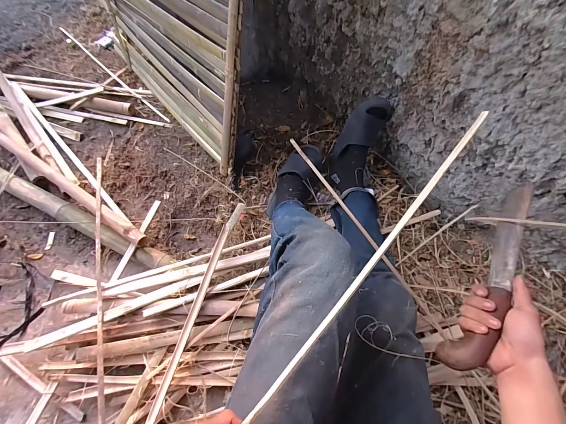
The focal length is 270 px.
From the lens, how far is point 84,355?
67.5 centimetres

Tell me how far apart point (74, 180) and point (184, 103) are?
488 mm

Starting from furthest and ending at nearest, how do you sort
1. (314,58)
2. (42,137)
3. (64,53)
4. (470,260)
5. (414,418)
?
(64,53)
(42,137)
(314,58)
(470,260)
(414,418)

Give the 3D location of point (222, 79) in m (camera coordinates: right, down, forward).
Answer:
(-0.176, -0.382, 0.789)

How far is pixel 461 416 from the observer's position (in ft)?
2.22

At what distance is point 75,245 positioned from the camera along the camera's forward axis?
0.91m

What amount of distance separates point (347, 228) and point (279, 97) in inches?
24.64

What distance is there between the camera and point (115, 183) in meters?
1.03

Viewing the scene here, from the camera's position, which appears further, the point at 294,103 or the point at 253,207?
the point at 294,103

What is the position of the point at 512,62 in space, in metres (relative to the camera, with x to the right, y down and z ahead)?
(0.485, -0.315, 0.579)

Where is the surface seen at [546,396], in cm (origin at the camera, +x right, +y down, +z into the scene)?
(31.8, 22.2, 33.1)

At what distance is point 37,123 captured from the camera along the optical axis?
1143 mm

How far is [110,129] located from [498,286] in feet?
4.56

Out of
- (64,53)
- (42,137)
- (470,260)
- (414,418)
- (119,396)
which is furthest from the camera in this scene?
(64,53)

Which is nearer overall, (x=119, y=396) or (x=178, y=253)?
(x=119, y=396)

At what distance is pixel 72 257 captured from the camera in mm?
907

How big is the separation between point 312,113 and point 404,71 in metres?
0.37

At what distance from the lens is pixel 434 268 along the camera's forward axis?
32.27 inches

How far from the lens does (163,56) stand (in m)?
1.00

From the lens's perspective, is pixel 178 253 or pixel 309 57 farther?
pixel 309 57

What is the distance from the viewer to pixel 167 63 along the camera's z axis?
3.280 ft

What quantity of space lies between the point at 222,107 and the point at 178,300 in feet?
1.88

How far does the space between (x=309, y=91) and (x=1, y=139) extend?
1154 millimetres
